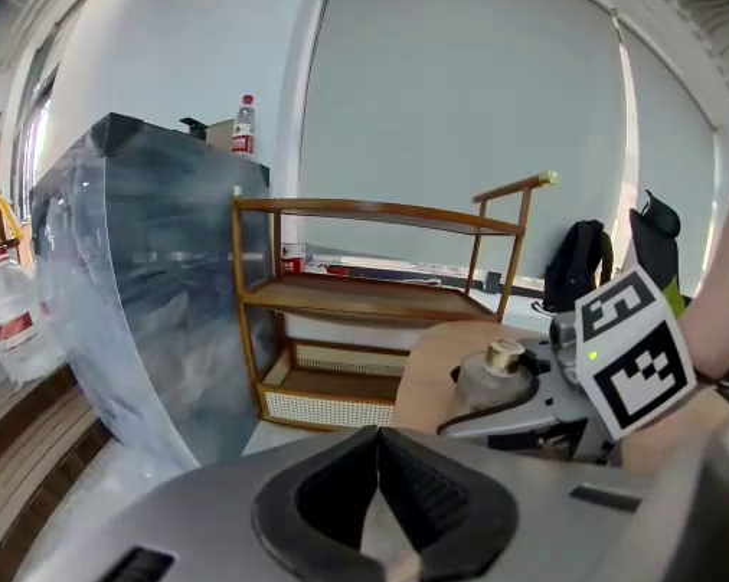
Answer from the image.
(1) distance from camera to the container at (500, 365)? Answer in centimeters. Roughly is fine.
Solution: 14 centimeters.
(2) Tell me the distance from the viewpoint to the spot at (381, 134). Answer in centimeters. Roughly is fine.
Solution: 80 centimeters.
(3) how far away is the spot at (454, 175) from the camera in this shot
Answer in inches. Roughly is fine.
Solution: 32 inches.
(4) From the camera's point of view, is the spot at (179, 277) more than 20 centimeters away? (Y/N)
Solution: Y.
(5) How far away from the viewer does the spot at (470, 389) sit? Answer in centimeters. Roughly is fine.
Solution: 15 centimeters.
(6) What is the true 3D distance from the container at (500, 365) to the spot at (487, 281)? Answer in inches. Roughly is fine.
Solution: 40 inches.
